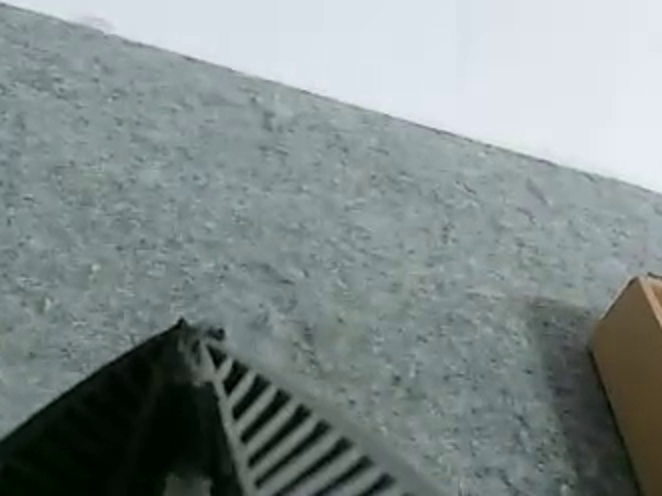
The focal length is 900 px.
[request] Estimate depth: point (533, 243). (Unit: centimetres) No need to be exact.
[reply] about 46 centimetres
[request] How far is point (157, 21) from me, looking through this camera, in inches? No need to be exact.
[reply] about 17 inches
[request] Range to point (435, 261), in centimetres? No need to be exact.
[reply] about 41 centimetres
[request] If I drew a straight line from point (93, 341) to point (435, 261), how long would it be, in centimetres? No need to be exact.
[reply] about 18 centimetres
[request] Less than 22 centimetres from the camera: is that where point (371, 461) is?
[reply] yes
